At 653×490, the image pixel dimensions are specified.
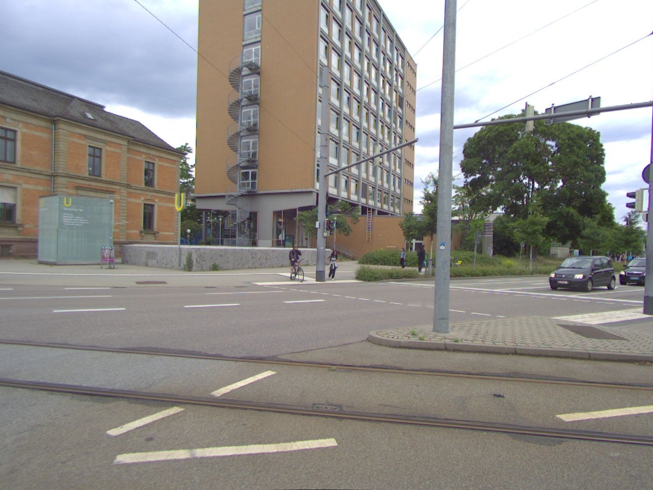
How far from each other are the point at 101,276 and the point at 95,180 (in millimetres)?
20891

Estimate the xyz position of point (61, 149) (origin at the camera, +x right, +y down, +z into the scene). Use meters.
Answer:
(-21.17, -7.37, 31.93)

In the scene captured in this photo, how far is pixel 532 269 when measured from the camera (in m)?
31.9

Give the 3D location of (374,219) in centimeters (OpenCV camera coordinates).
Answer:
(551, -282, 4652)

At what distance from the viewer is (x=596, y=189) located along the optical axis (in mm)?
48409

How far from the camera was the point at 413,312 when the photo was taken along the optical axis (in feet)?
31.9

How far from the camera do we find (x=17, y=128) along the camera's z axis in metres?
29.8

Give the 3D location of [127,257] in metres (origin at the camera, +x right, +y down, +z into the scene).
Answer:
(-13.64, 0.78, 27.27)

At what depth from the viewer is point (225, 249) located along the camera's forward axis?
25.2 metres

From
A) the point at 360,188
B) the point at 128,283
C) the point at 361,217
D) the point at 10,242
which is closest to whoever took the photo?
the point at 128,283

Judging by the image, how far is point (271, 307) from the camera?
400 inches

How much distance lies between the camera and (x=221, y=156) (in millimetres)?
51007

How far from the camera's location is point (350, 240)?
156 ft

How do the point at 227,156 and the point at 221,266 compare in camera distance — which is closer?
the point at 221,266

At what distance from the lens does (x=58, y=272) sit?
713 inches

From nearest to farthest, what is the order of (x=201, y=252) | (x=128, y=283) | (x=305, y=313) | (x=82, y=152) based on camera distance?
(x=305, y=313), (x=128, y=283), (x=201, y=252), (x=82, y=152)

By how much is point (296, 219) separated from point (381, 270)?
20886 millimetres

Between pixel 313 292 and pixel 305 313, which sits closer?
pixel 305 313

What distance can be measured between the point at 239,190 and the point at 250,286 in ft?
105

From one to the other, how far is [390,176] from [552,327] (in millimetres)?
66587

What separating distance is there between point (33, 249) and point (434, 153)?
34479 millimetres

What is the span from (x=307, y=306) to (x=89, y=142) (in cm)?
3231
